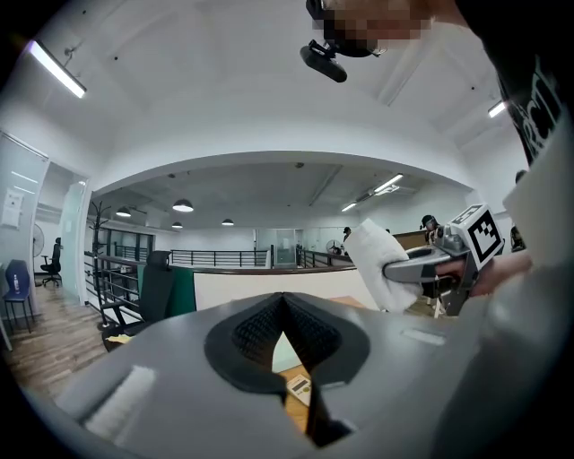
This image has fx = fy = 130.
Estimate how far from the lens pixel x=335, y=292 is. Report lengths in metres. Answer in JSON.
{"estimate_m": 1.12}
What is the true 3D distance from pixel x=229, y=298 to pixel x=191, y=135, in metres? Answer in JSON.
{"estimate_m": 1.81}
Kindly provide the distance between pixel x=386, y=152 and pixel x=342, y=147. Report lengths in metres. Answer in JSON.
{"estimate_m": 0.62}
